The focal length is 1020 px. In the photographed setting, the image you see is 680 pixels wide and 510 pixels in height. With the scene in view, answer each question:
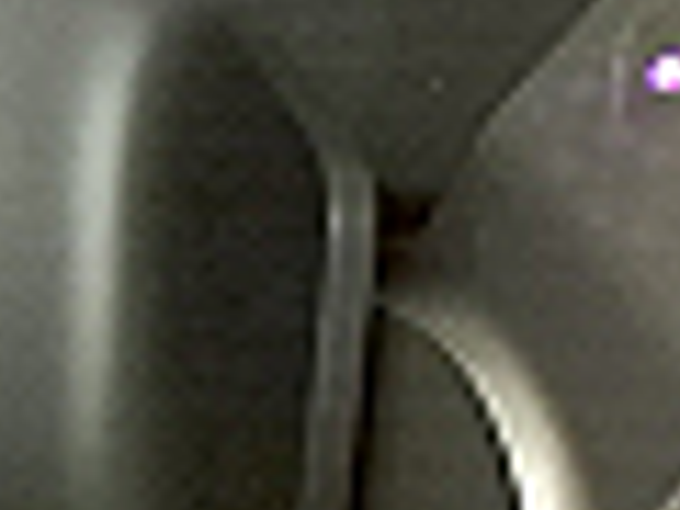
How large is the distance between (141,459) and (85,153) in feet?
0.21

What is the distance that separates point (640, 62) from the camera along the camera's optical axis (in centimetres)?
18.3

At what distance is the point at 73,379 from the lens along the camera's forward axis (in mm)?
203

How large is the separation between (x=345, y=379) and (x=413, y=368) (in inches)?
0.51

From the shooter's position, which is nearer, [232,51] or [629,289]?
[629,289]

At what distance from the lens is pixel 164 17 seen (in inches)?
8.78

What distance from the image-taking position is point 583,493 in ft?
0.55

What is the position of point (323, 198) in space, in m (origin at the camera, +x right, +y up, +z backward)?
(-0.004, 0.010, -0.194)

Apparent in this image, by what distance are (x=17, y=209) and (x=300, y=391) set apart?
69 mm

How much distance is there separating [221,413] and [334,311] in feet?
0.10

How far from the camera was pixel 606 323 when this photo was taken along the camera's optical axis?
6.80 inches

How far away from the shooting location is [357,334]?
19.5 centimetres

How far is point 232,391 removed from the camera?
0.20 metres

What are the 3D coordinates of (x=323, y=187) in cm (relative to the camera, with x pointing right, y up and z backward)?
(-0.4, 1.2, -19.4)

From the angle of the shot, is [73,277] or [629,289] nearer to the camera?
[629,289]

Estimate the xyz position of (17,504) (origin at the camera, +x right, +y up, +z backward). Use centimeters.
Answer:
(-6.5, -5.0, -19.4)

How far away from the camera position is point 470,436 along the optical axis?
17.9 cm

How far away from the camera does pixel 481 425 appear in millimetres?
177

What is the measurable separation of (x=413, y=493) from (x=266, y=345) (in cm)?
3.9
